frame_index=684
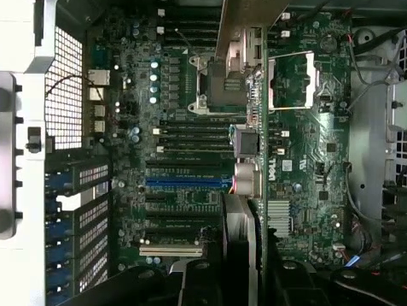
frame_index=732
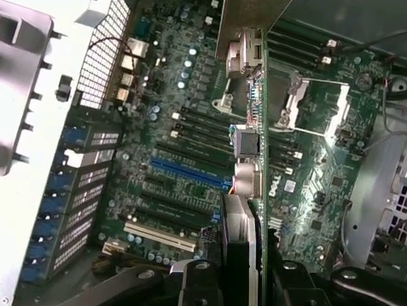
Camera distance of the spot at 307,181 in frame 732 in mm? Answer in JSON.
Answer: {"estimate_mm": 401}
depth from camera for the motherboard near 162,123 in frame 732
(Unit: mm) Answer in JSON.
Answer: {"estimate_mm": 403}
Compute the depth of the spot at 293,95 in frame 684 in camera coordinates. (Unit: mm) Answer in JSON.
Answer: {"estimate_mm": 396}
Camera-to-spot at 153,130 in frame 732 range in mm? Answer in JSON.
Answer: {"estimate_mm": 404}
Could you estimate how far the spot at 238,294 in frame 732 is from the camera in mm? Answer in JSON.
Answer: {"estimate_mm": 116}
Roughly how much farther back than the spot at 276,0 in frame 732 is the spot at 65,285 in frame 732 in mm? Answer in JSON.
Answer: {"estimate_mm": 215}
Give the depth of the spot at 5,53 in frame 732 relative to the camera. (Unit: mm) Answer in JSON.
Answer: {"estimate_mm": 419}
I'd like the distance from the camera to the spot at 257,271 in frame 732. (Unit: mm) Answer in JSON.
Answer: {"estimate_mm": 117}
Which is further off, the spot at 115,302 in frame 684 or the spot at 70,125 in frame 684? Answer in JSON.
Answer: {"estimate": "spot at 70,125 in frame 684"}
